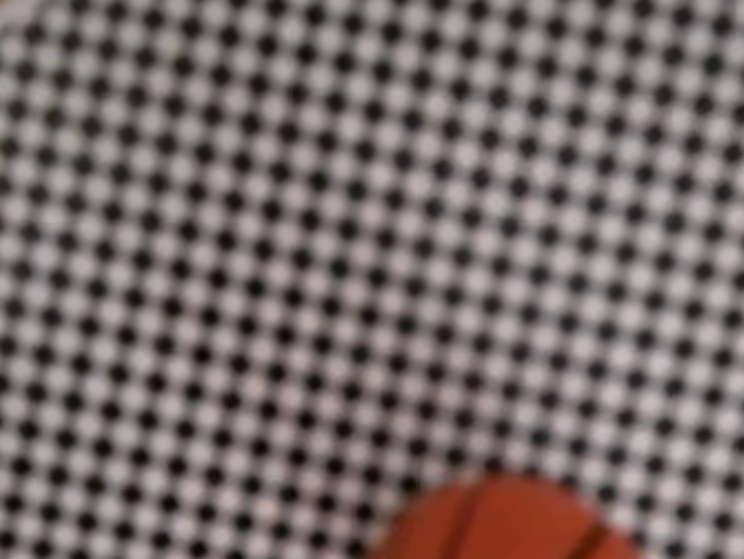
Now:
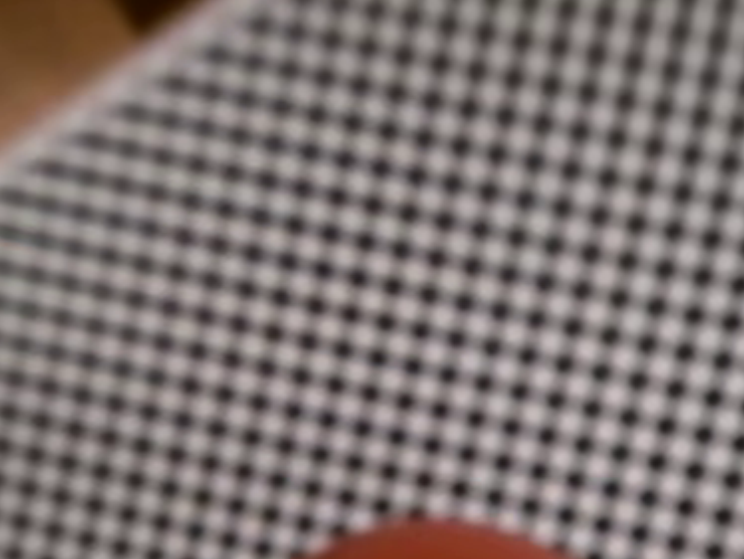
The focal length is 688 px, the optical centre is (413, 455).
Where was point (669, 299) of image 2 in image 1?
[554, 272]
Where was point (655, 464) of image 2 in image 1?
[539, 444]
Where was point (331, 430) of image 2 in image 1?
[199, 406]
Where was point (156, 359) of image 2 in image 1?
[8, 327]
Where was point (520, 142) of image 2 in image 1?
[400, 102]
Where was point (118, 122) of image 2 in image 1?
out of view
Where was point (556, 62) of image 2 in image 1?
[437, 18]
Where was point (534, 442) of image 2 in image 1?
[414, 420]
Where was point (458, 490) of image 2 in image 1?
[334, 470]
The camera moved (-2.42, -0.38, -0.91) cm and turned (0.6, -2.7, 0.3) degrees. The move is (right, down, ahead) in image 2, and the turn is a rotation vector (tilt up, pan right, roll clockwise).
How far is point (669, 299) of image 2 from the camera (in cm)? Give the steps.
Match in image 1: (554, 272)
Lens distortion: small
Corrected for the turn = (554, 272) rotated by (-0.6, 2.7, -0.3) degrees = (587, 277)
Shift in x = 587 − 669 = -82 px
Pixels from centre = 587 − 413 = 174 px
Depth = (focal length × move right − pixels from centre × move ahead) ÷ shift = (688 × (-2.42) − 174 × (-0.91)) ÷ (-82) = (-1664.96 − (-158.34)) ÷ (-82) = -1506.62 ÷ (-82) = 18.4 cm
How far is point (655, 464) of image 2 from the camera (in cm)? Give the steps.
Match in image 1: (539, 444)
Lens distortion: small
Corrected for the turn = (539, 444) rotated by (-0.6, 2.7, -0.3) degrees = (573, 450)
Shift in x = 573 − 655 = -82 px
Pixels from centre = 573 − 413 = 160 px
Depth = (focal length × move right − pixels from centre × move ahead) ÷ shift = (688 × (-2.42) − 160 × (-0.91)) ÷ (-82) = (-1664.96 − (-145.6)) ÷ (-82) = -1519.36 ÷ (-82) = 18.5 cm
